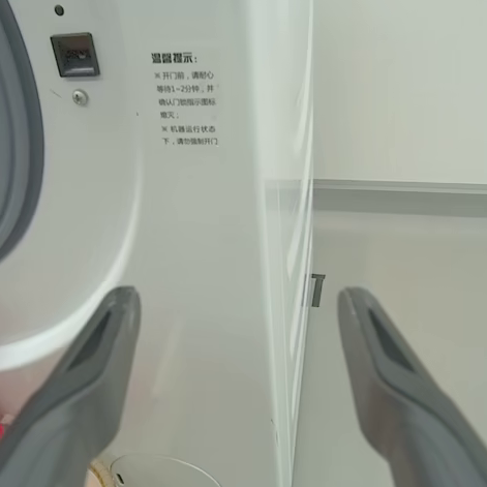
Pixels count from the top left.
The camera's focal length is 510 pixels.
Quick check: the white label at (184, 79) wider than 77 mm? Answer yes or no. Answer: no
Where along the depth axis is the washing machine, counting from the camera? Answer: 256 mm
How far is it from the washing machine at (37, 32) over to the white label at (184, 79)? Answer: 85 mm
